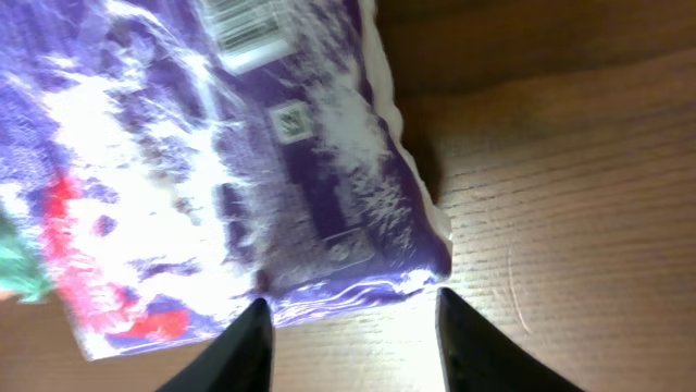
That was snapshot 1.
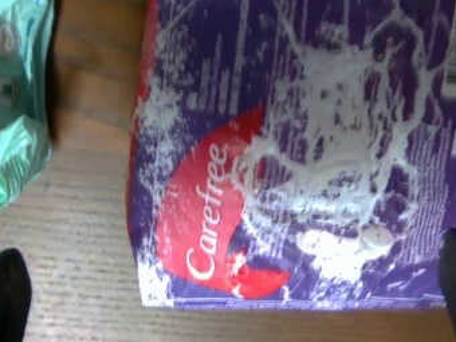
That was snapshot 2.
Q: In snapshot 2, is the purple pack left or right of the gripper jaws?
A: Right
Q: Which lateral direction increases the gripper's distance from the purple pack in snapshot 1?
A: Right
